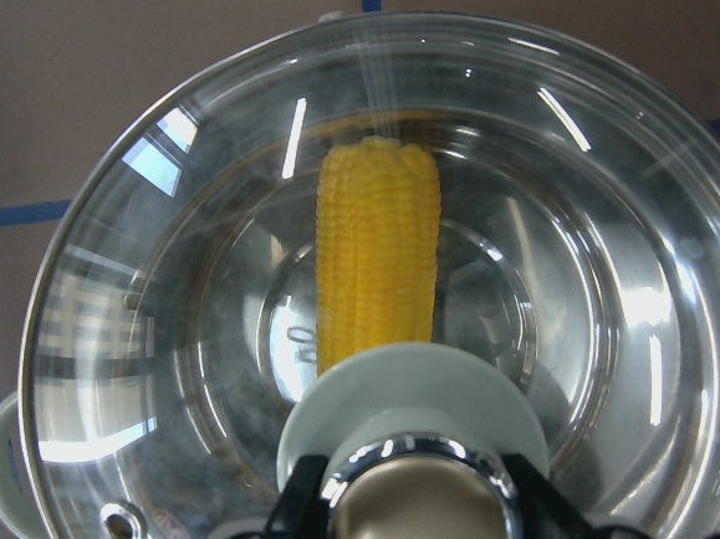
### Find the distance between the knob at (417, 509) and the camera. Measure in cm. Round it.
About 13 cm.

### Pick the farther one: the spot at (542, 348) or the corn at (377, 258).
The spot at (542, 348).

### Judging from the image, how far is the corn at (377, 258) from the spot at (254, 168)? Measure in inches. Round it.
About 2 in.

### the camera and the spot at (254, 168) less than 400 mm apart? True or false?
True.

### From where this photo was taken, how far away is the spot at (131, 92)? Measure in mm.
About 303 mm.

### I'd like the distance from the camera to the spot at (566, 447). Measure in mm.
About 272 mm.

